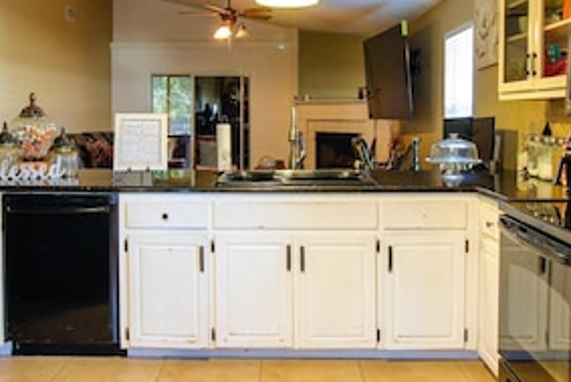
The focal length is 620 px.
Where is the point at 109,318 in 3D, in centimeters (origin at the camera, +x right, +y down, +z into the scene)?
(-87, 62, 308)

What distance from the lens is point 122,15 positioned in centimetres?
833

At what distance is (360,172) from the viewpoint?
346cm

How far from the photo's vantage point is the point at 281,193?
2.98 metres

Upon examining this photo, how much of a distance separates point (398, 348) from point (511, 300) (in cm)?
78

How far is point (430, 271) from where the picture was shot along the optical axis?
3044 millimetres

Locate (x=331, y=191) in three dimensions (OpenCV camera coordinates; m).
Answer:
(0.22, -0.01, 2.99)

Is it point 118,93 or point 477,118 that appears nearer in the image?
point 477,118

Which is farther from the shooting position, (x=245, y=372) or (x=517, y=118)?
(x=517, y=118)

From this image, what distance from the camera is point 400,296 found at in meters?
3.06

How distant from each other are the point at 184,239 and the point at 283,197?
52cm

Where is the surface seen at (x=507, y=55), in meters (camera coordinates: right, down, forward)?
(1.23, -0.76, 3.43)

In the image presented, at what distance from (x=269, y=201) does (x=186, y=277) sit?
1.82 feet

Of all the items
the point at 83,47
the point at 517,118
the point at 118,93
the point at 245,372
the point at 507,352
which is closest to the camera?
the point at 507,352

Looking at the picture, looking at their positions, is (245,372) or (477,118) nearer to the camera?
(245,372)

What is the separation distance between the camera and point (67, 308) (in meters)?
3.07

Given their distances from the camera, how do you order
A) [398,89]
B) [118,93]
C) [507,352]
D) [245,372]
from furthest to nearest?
[118,93], [398,89], [245,372], [507,352]

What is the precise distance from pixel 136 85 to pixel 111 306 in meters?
5.84

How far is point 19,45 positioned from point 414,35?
3793 mm

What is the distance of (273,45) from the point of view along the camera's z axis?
8.63m

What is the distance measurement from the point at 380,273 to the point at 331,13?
4.53 metres

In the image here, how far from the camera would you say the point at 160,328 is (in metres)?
3.08

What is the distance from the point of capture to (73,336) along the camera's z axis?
309 centimetres
